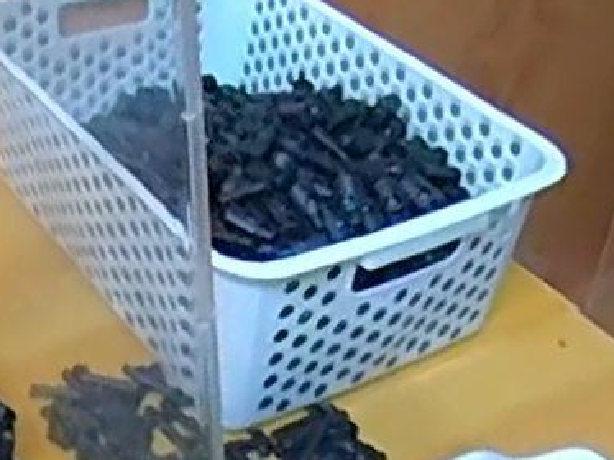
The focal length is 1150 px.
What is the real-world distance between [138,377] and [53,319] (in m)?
0.058

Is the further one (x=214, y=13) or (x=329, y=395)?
(x=214, y=13)

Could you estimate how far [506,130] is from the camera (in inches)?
24.32

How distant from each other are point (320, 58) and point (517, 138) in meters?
0.158

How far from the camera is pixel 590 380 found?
2.088 ft

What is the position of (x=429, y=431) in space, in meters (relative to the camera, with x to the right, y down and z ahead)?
(0.061, 0.101, 0.603)

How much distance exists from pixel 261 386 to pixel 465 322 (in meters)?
0.135

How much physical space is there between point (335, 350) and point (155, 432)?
95mm

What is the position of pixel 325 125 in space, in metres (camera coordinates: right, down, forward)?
(0.010, -0.058, 0.644)

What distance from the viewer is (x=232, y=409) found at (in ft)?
1.803

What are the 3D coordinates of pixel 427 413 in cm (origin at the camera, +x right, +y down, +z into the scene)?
(6.0, 9.3, 60.6)

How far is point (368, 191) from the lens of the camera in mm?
604

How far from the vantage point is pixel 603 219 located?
1425mm

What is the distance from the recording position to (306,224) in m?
0.580

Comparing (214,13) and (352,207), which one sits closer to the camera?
(352,207)

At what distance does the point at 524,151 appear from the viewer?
60.7 centimetres

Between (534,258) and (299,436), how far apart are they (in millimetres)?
1064

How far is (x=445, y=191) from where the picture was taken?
638mm

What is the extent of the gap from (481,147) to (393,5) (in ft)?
1.611

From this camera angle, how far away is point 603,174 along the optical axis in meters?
1.359
